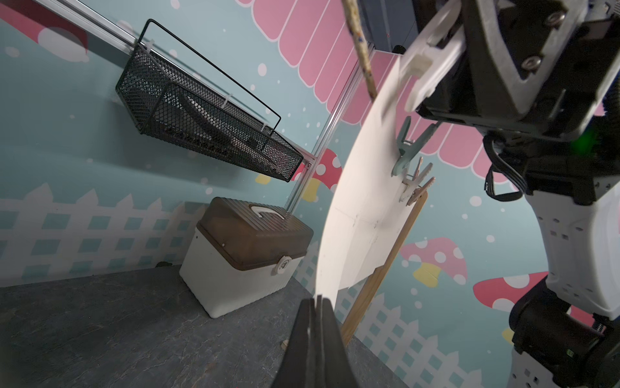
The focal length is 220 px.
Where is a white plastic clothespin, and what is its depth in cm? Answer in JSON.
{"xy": [427, 61], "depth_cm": 10.7}
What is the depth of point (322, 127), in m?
0.926
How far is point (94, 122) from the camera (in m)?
0.380
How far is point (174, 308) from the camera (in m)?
0.464
